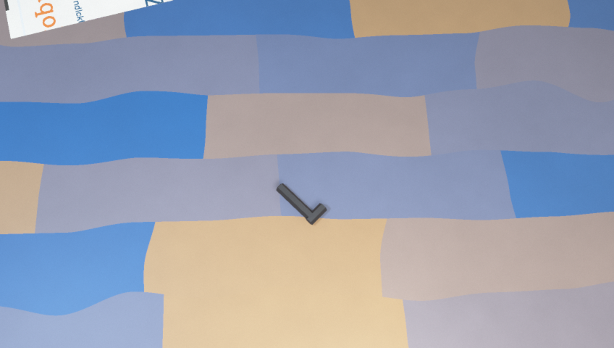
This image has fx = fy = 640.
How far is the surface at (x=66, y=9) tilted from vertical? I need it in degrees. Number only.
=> 90
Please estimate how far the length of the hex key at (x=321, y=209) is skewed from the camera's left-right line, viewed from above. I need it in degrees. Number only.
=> 44
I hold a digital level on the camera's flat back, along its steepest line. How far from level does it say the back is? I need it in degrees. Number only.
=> 18
